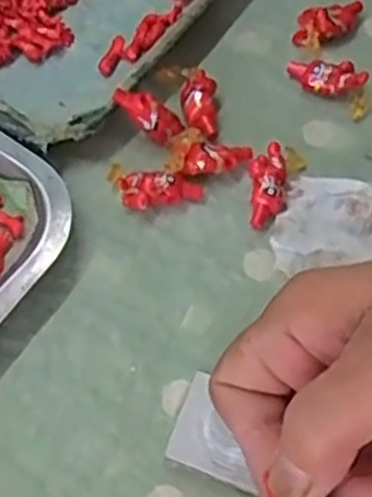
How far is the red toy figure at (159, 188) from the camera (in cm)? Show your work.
Edges: (119, 191), (203, 188)
Real size: about 4.2 cm
Apparent size = sqrt((203 - 119)^2 + (191 - 188)^2) = 84 px
Focal length: about 790 px
Depth = focal length * real size / apparent size = 790 * 4.2 / 84 = 39.5 cm
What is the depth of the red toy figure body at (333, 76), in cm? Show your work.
Edges: (287, 72), (369, 76)
Real size: about 4.4 cm
Apparent size = sqrt((369 - 287)^2 + (76 - 72)^2) = 82 px
Depth = focal length * real size / apparent size = 790 * 4.4 / 82 = 42.4 cm
